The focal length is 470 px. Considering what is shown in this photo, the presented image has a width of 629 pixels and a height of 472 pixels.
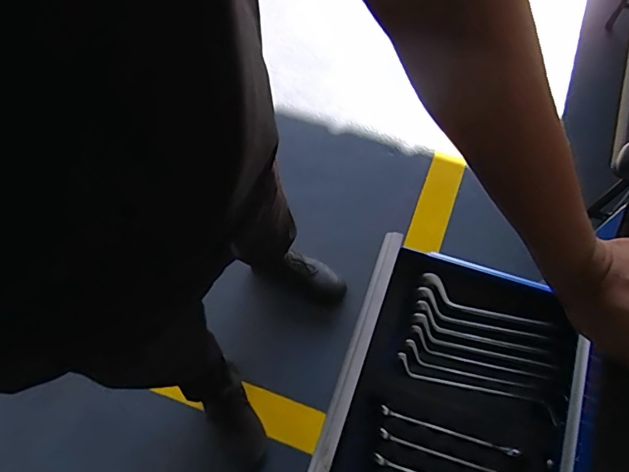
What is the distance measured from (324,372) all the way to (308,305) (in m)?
0.183

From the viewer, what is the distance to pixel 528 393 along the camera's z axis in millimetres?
471

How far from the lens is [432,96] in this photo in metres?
0.319

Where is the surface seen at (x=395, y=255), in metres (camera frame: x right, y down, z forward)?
(0.092, 0.022, 0.518)

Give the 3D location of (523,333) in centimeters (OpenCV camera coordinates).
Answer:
(22.7, 10.6, 49.0)

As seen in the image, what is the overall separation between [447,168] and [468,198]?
11.4cm

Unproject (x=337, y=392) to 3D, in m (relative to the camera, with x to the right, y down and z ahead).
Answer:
(0.023, 0.155, 0.464)

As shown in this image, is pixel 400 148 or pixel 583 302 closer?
pixel 583 302

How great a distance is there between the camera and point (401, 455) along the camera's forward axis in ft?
1.532

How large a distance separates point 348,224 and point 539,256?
46.43 inches

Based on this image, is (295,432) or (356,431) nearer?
(356,431)

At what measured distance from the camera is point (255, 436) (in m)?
1.153

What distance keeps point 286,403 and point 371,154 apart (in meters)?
0.786

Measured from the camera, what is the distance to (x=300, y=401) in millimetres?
1214

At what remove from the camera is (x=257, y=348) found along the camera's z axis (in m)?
1.253

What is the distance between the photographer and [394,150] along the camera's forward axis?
144.9 centimetres

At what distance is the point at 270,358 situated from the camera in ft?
4.088

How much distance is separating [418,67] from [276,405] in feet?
3.494

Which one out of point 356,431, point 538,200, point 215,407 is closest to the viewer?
point 538,200

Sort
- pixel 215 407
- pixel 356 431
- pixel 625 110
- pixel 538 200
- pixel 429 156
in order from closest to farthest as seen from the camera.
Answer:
pixel 538 200
pixel 356 431
pixel 625 110
pixel 215 407
pixel 429 156

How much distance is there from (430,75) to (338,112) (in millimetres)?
1247

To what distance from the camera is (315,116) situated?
5.035 feet

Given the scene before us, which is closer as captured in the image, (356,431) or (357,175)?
(356,431)
